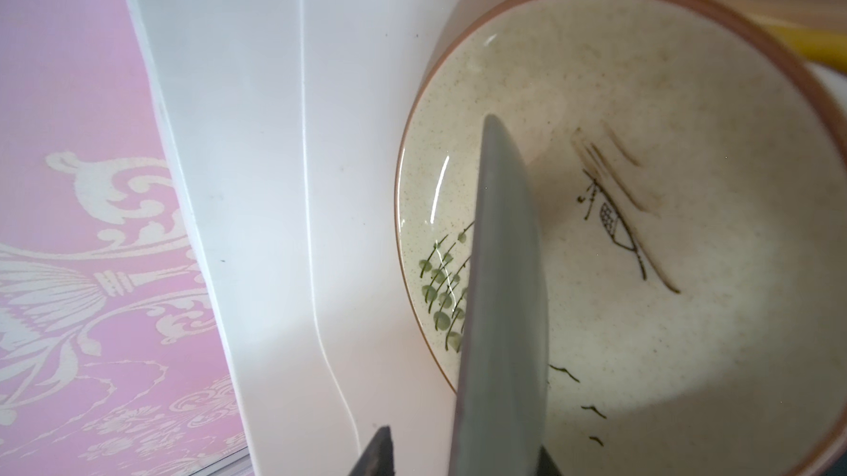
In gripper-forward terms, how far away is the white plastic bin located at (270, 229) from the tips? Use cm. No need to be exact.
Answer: 9 centimeters
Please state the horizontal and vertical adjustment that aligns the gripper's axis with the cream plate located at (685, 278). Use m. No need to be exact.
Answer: Right: 0.08 meters, up: 0.04 meters
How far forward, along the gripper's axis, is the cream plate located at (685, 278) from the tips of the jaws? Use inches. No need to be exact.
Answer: 1 inch
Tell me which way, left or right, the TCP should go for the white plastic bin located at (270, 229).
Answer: Left
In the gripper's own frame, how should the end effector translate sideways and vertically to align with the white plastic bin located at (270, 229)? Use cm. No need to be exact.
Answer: Left: 9 centimeters, up: 3 centimeters
